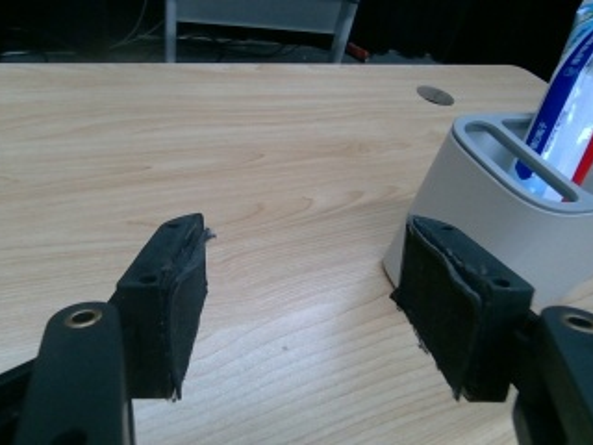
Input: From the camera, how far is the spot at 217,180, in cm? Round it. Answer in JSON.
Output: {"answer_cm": 32}
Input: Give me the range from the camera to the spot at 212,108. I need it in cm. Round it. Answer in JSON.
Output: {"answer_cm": 39}
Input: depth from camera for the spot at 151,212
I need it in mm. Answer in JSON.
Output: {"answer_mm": 278}
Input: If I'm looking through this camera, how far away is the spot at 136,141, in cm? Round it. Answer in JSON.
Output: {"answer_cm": 33}
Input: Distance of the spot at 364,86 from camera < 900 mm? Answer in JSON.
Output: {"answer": true}
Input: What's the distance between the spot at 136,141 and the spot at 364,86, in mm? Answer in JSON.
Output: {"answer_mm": 294}
